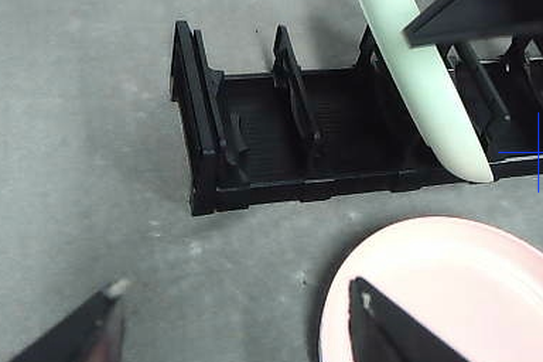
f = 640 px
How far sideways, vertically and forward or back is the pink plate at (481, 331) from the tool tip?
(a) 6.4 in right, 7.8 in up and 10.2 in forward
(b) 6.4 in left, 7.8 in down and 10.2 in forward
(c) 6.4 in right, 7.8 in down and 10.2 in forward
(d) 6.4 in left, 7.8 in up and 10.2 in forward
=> c
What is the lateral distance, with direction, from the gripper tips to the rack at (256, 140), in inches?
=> 0.5 in right
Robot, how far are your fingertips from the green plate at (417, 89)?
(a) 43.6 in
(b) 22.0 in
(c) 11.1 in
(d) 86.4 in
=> c
